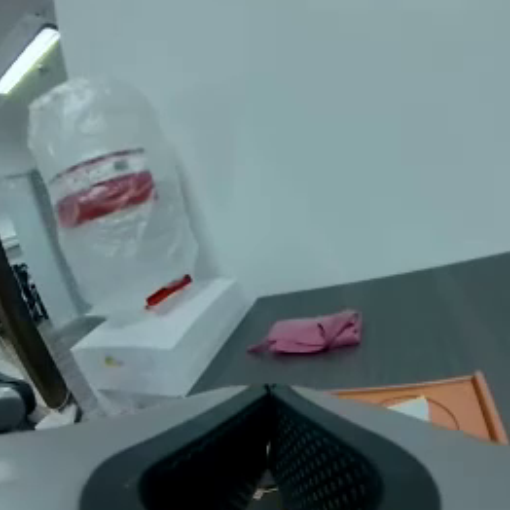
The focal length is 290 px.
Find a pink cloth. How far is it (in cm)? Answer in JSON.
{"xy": [312, 335], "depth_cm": 45.9}
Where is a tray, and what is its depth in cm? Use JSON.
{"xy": [460, 401], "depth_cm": 19.1}
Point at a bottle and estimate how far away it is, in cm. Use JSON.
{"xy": [104, 211], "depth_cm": 44.2}
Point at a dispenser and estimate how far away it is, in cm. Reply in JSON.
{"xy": [166, 324], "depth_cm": 49.7}
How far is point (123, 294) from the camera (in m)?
0.493
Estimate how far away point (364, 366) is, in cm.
37.3
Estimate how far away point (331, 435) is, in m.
0.074
